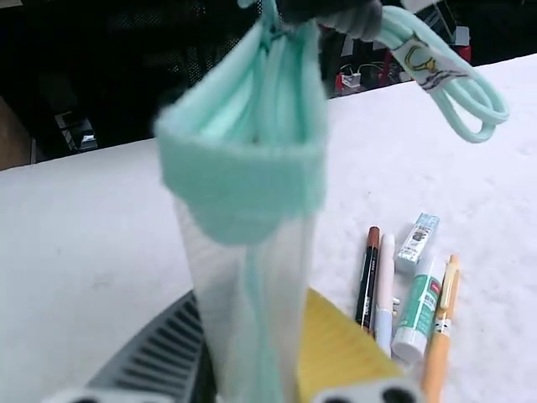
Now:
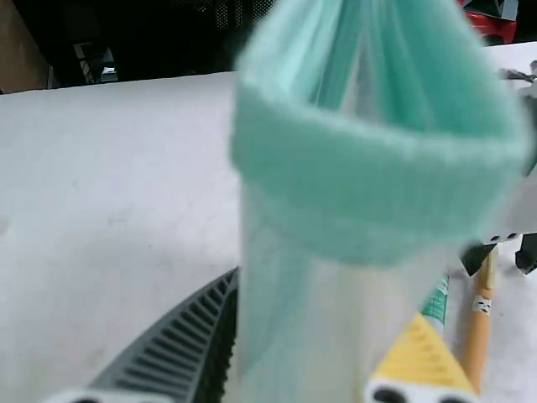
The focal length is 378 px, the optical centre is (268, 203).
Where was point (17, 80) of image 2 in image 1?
[0, 156]
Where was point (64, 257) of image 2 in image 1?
[53, 328]
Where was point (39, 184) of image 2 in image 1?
[25, 257]
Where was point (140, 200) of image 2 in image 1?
[125, 260]
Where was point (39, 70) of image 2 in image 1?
[21, 145]
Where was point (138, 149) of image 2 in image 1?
[120, 211]
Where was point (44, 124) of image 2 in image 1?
[27, 198]
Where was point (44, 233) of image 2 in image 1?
[33, 306]
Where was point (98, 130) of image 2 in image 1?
[80, 197]
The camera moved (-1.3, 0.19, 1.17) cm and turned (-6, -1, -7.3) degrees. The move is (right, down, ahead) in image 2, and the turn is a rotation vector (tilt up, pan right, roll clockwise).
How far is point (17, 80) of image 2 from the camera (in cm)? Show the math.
Same point in image 1: (0, 156)
Lens distortion: small
With the camera's turn undone = (0, 156) rotated by (6, 1, 7.3) degrees = (14, 82)
Parallax in x = 14 - 17 = -3 px, too small to triangulate
Estimated depth ≈ 104.6 cm
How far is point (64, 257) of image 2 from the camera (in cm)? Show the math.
Same point in image 1: (53, 328)
Lens distortion: small
With the camera's turn undone = (53, 328) rotated by (6, 1, 7.3) degrees = (56, 258)
Parallax in x = 56 - 64 = -8 px, too small to triangulate
Estimated depth ≈ 28.6 cm
